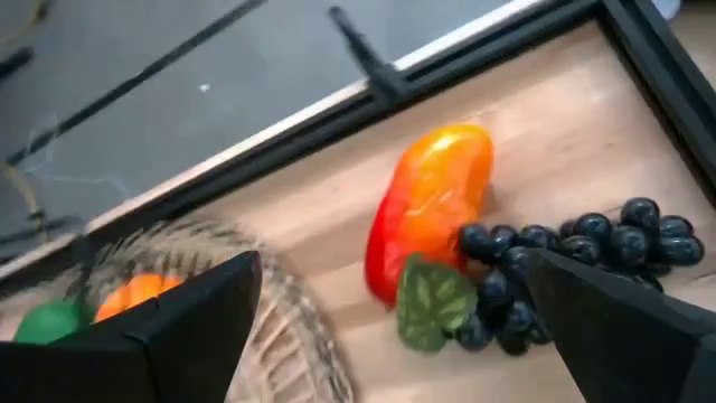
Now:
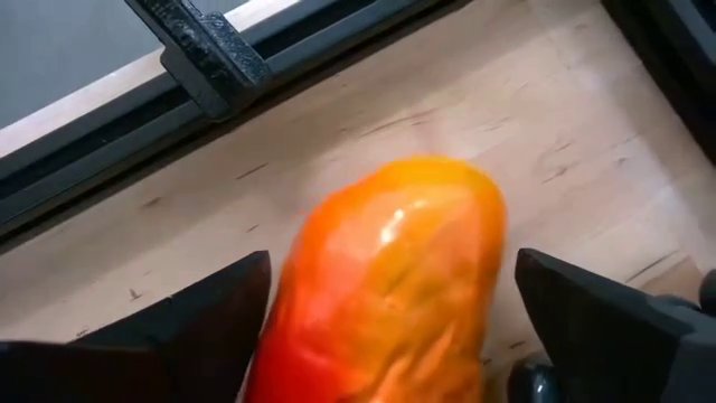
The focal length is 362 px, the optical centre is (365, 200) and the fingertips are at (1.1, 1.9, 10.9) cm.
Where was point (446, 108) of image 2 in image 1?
[502, 110]
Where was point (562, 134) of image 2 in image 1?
[572, 128]
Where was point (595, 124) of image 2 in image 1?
[596, 122]
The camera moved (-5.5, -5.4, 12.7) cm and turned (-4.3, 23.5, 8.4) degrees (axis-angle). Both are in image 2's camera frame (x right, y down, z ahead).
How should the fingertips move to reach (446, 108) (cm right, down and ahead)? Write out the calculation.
In image 1: (502, 110)
Lens distortion: small
Corrected for the turn = (502, 110) rotated by (4.3, -23.5, -8.4) degrees = (333, 79)
Parallax in x = 333 - 446 = -113 px
Pixels from centre = 333 - 365 = -32 px
Depth = (focal length × move right - pixels from centre × move ahead) / parallax = (362 × (-5.5) - (-32) × 12.7) / (-113) = (-1991 - (-406.4)) / (-113) = -1584.6 / (-113) = 14.0 cm
Right of the camera = (x - centre x) × depth / focal length = (446 - 365) × 14.0 / 362 = 3.1 cm
Down from the camera = (y - centre y) × depth / focal length = (108 - 200) × 14.0 / 362 = -3.6 cm
From the fingertips = (right, down, depth) - fingertips = (3.1, -3.6, 14.0) - (1.1, 1.9, 10.9) = (2.0, -5.5, 3.1) cm
Between the fingers? no
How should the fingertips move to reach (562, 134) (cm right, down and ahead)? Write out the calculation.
In image 1: (572, 128)
Lens distortion: small
Corrected for the turn = (572, 128) rotated by (4.3, -23.5, -8.4) degrees = (394, 93)
Parallax in x = 394 - 562 = -168 px
Pixels from centre = 394 - 365 = 29 px
Depth = (focal length × move right - pixels from centre × move ahead) / parallax = (362 × (-5.5) - 29 × 12.7) / (-168) = (-1991 - 368.3) / (-168) = -2359.3 / (-168) = 14.0 cm
Right of the camera = (x - centre x) × depth / focal length = (562 - 365) × 14.0 / 362 = 7.6 cm
Down from the camera = (y - centre y) × depth / focal length = (134 - 200) × 14.0 / 362 = -2.6 cm
From the fingertips = (right, down, depth) - fingertips = (7.6, -2.6, 14.0) - (1.1, 1.9, 10.9) = (6.5, -4.5, 3.1) cm
Between the fingers? no
